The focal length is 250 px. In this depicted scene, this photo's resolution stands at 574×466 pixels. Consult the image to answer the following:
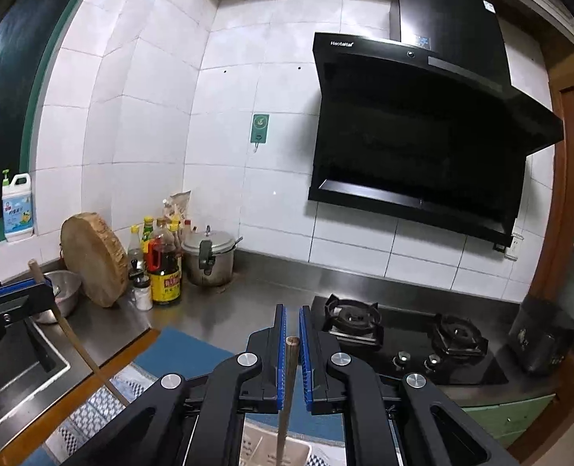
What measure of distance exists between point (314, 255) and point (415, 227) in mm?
438

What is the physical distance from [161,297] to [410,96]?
41.83 inches

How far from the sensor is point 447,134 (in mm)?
702

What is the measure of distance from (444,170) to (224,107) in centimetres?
94.1

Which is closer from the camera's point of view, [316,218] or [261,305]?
[261,305]

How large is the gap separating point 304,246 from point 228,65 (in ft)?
3.03

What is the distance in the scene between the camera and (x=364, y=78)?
0.62 meters

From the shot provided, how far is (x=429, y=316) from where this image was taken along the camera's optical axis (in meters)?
0.87

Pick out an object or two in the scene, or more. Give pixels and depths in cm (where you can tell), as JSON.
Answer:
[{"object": "sink", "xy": [15, 362]}, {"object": "utensil holder", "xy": [271, 464]}, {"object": "pressure cooker", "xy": [208, 256], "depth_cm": 78.8}, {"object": "round wooden block", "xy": [92, 256], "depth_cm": 59.1}, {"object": "blue patterned cloth", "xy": [90, 409]}, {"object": "gas hob", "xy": [401, 338], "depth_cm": 71.8}]

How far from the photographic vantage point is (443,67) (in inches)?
17.89

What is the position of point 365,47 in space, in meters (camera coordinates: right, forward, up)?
(0.209, 0.499, 0.509)

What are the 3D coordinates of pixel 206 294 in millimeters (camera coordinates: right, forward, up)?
(-304, 870, -227)

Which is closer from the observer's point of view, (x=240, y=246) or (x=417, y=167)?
(x=417, y=167)

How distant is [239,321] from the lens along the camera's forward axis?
743mm

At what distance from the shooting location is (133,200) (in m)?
0.80

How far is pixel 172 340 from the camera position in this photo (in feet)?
1.79

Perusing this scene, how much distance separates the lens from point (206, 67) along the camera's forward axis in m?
0.96

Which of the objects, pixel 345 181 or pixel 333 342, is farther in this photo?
pixel 345 181
